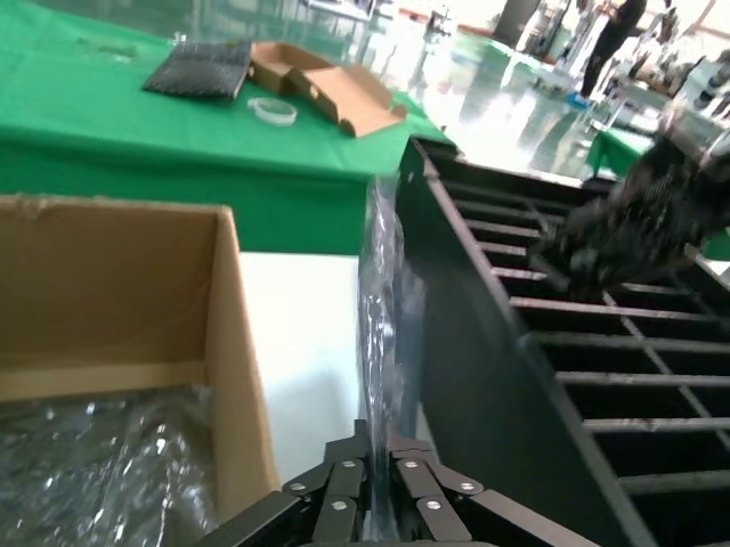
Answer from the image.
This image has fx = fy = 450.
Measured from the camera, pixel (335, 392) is 40.5 cm away.
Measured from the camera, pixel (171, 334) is 35.3 cm away.
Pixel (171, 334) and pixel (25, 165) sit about 48.8 cm from each other.
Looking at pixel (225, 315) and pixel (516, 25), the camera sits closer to pixel (225, 315).
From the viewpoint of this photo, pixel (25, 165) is 64.2 cm away.
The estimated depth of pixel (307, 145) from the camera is 85.5 cm.
